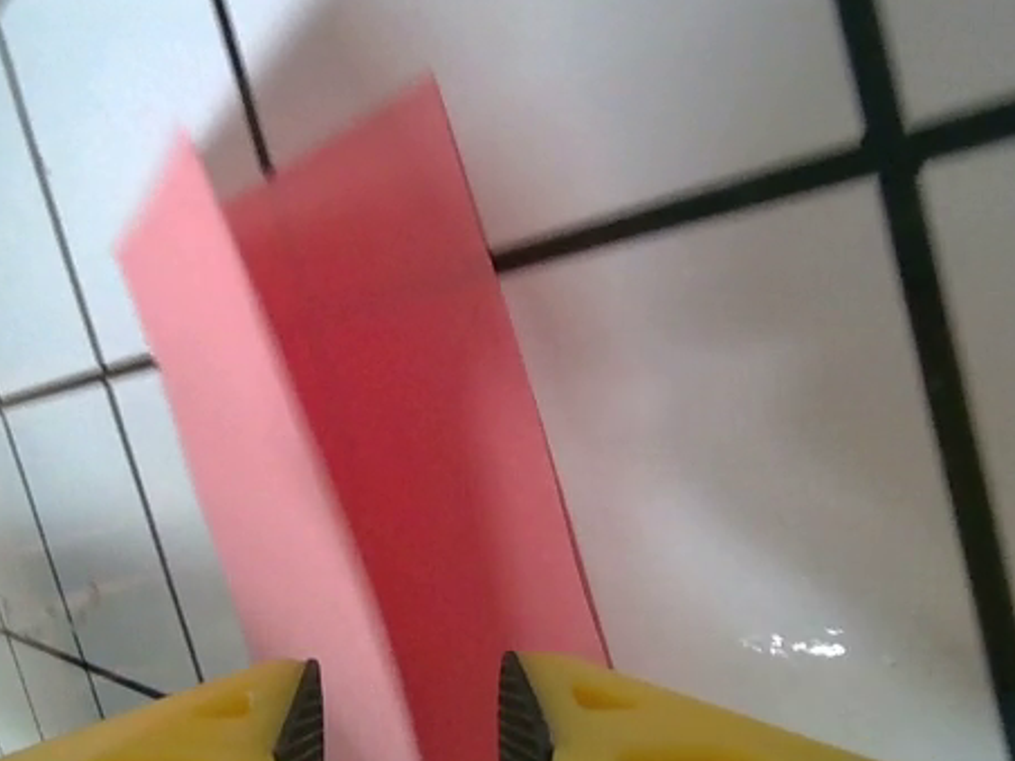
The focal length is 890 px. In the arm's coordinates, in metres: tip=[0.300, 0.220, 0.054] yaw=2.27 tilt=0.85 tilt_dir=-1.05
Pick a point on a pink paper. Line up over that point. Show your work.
Pink paper: at (351, 396)
Where the gripper would land: (644, 556)
Error right in the picture ~ -0.059 m
Error up in the picture ~ 0.008 m
Picture right, in the arm's axes = (cos(yaw), sin(yaw)) = (cos(2.27), sin(2.27)) = (-0.644, 0.765)
Picture up, in the arm's axes = (-sin(yaw), cos(yaw)) = (-0.765, -0.644)
Move = error right * picture right + error up * picture up = -0.059 * (-0.644, 0.765) + 0.008 * (-0.765, -0.644) = (0.032, -0.050) m
Target = tip + move = (0.300, 0.220) + (0.032, -0.050) = (0.332, 0.170) m
Distance to move = sqrt(0.032**2 + (-0.050)**2) = 0.059 m
Already lined up (within 0.02 m)? 0.059 >= 0.02, so no
